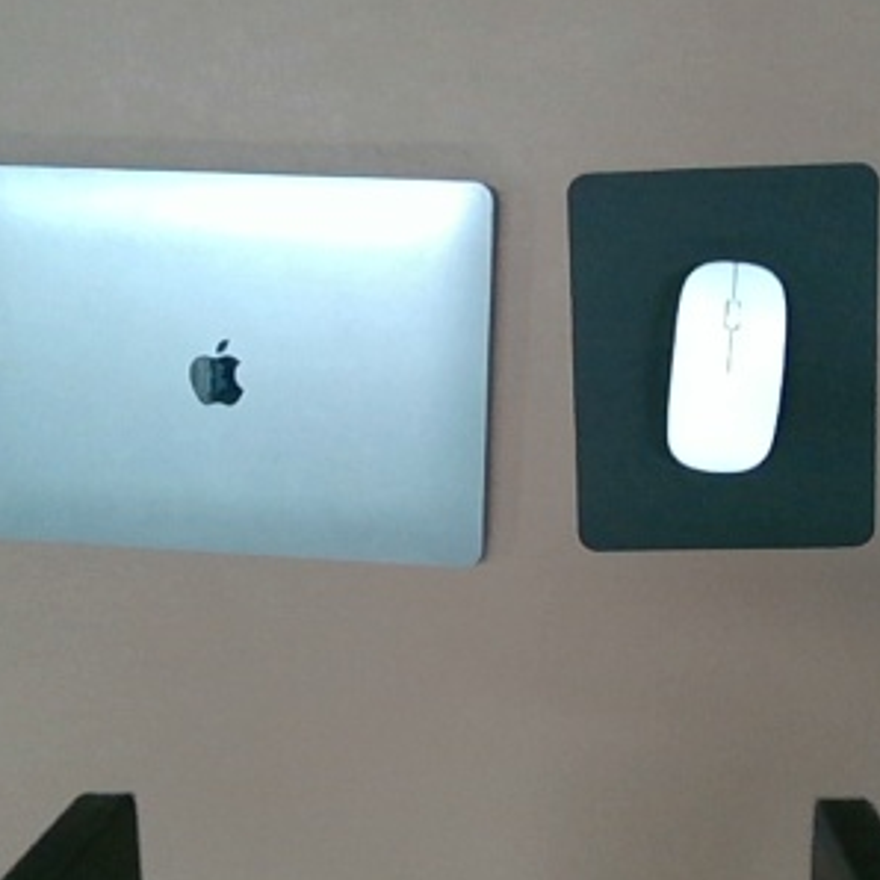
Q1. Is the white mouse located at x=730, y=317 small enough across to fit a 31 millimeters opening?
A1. no

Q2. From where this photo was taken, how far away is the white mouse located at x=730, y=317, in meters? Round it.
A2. 0.60 meters or so.

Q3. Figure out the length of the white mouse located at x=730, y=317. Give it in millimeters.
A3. It measures roughly 110 millimeters.

